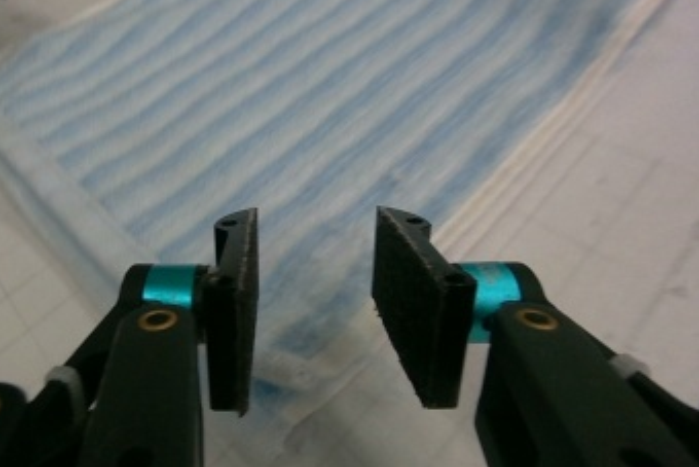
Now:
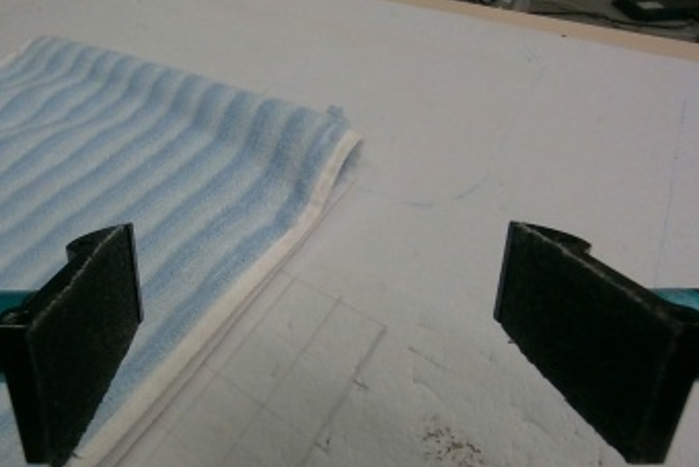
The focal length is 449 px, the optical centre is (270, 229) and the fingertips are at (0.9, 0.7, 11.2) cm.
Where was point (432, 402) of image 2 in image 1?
out of view
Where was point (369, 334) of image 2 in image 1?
out of view
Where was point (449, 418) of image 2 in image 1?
out of view
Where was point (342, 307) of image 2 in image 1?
[663, 167]
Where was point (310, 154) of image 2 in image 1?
[605, 5]
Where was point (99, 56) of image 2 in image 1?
out of view
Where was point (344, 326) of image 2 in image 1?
[671, 184]
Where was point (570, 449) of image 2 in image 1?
out of view
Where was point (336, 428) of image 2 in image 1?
[689, 277]
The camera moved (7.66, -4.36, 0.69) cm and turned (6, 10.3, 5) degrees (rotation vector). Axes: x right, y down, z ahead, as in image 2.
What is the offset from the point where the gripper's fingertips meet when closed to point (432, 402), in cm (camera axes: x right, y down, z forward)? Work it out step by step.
Match in image 1: out of view, so can't triangulate
Estimated depth ~ 14.2 cm
Right of the camera = (x - centre x) * depth / focal length = (432 - 270) * 14.2 / 449 = 5.1 cm
Down from the camera = (y - centre y) * depth / focal length = (402 - 229) * 14.2 / 449 = 5.5 cm
From the fingertips = (right, down, depth) - fingertips = (5.1, 5.5, 14.2) - (0.9, 0.7, 11.2) = (4.2, 4.8, 3.0) cm
If I closed now, would that point be between the fingertips? no
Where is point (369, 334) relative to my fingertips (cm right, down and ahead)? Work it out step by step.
Match in image 1: out of view, so can't triangulate
Estimated depth ~ 16.0 cm
Right of the camera = (x - centre x) * depth / focal length = (369 - 270) * 16.0 / 449 = 3.5 cm
Down from the camera = (y - centre y) * depth / focal length = (334 - 229) * 16.0 / 449 = 3.7 cm
From the fingertips = (right, down, depth) - fingertips = (3.5, 3.7, 16.0) - (0.9, 0.7, 11.2) = (2.6, 3.0, 4.8) cm
If I closed now, would that point be between the fingertips? no
